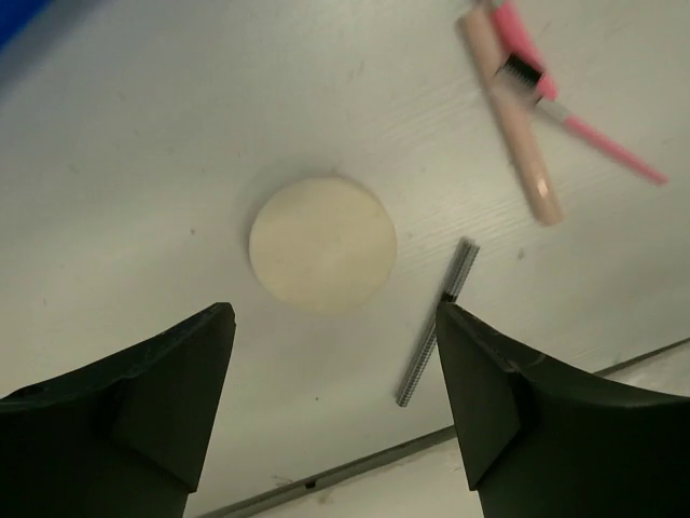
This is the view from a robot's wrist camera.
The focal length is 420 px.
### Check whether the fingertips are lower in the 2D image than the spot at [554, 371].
No.

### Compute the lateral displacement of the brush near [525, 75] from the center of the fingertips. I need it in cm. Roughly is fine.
It's 10 centimetres right.

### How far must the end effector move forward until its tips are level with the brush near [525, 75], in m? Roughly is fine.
That'd be 0.13 metres.

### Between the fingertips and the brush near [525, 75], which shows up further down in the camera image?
The fingertips are further down in the camera image.

